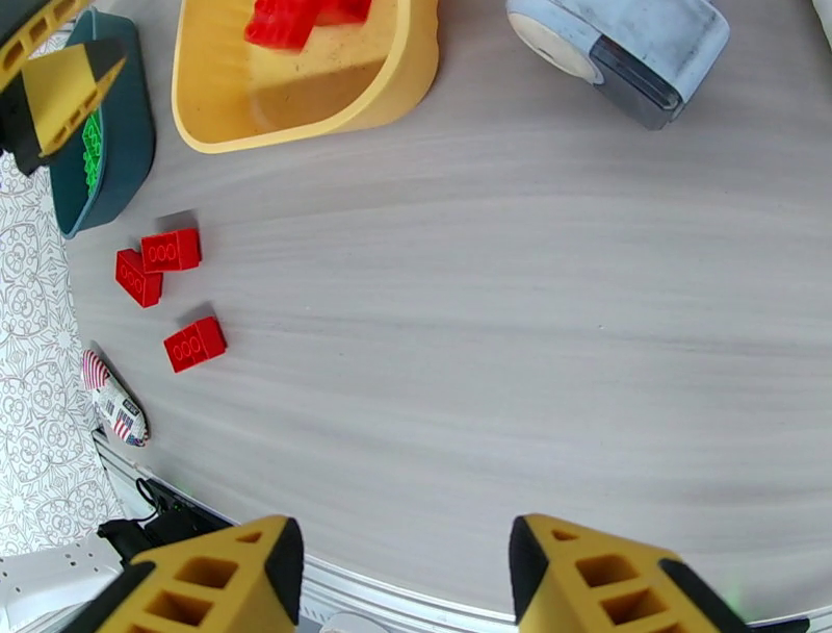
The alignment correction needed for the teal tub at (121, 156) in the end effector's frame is 246mm left and 79mm up.
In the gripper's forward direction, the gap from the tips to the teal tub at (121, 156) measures 256mm.
